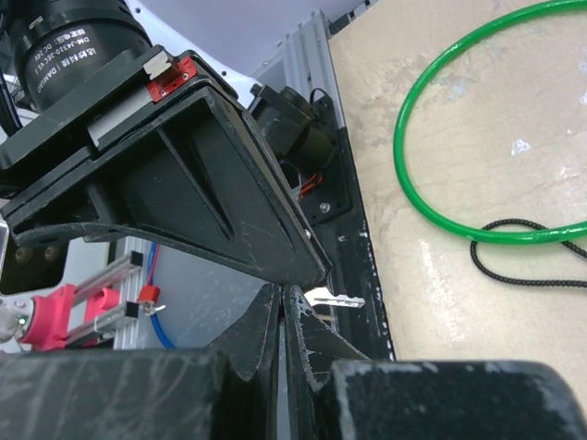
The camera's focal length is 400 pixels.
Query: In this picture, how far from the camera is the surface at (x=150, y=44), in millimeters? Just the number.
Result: 177
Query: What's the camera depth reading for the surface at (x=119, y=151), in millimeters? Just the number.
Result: 143
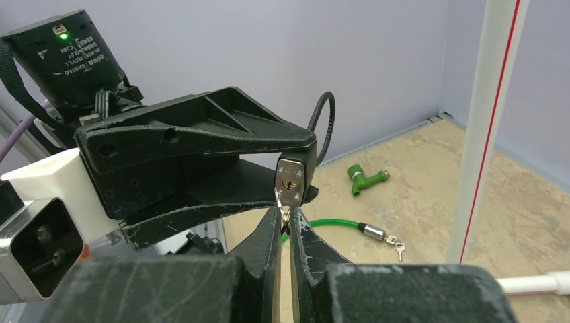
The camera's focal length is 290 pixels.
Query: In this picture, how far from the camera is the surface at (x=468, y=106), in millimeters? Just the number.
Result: 807
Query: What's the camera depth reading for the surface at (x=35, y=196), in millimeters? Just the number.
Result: 158
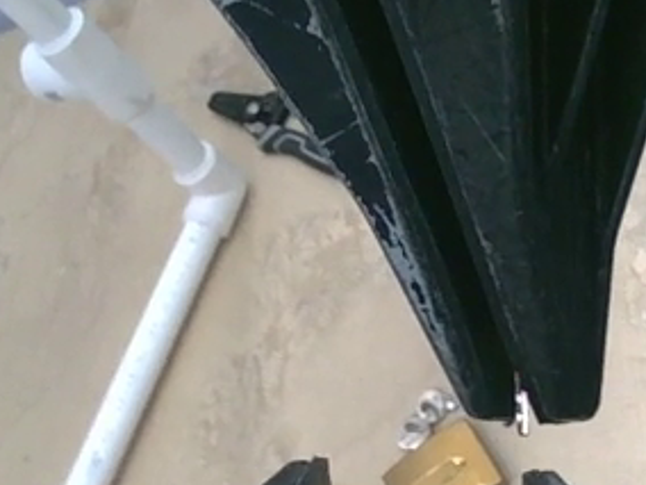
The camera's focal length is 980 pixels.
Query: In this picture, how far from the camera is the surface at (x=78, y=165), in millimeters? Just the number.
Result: 820
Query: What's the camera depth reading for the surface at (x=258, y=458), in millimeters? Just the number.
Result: 588
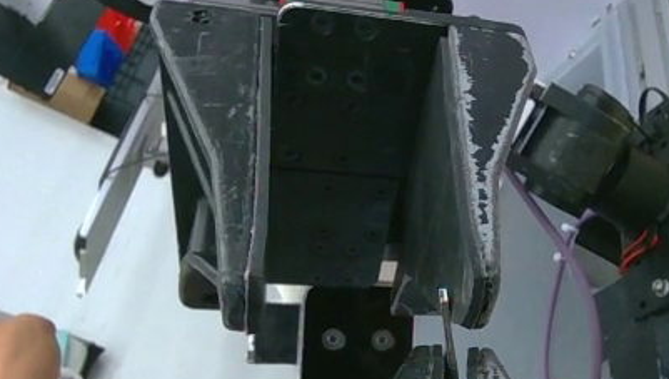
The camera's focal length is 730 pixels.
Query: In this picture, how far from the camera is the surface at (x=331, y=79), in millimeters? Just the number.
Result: 182
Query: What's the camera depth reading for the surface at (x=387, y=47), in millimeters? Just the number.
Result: 175
